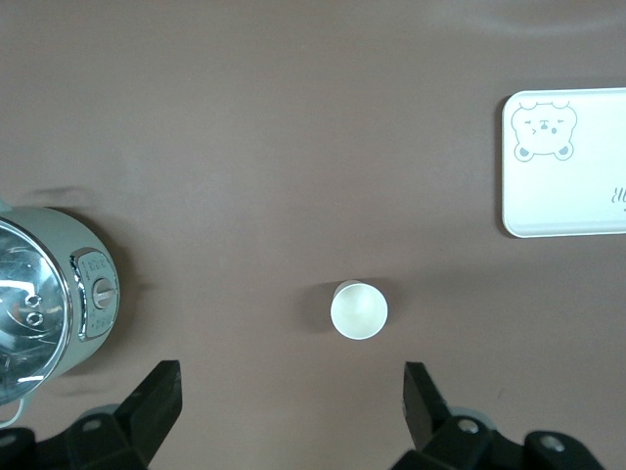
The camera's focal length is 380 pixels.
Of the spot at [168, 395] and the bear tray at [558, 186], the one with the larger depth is the bear tray at [558, 186].
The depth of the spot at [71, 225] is 21 inches.
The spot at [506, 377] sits 24 inches from the camera.
